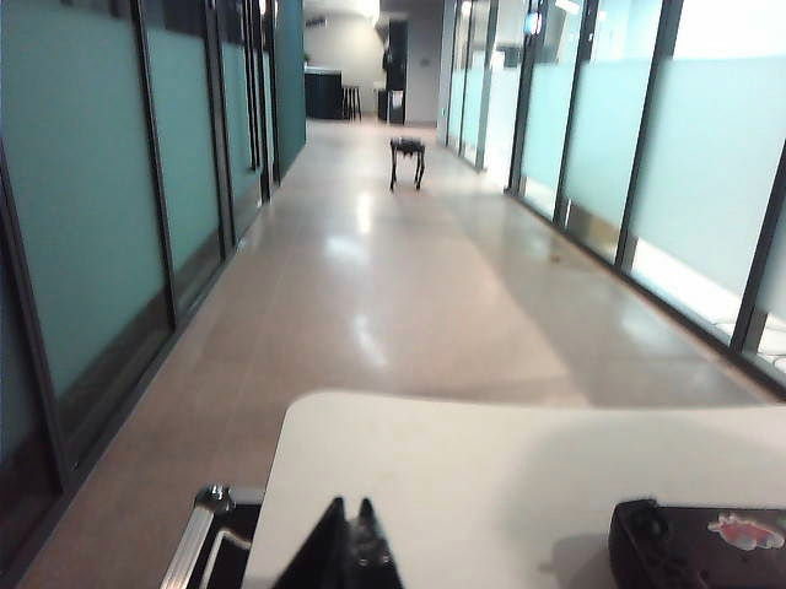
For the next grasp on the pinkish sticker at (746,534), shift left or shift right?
right
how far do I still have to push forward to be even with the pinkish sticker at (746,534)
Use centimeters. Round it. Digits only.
22
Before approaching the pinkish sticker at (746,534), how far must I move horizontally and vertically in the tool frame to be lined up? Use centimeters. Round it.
right by 26 and down by 28
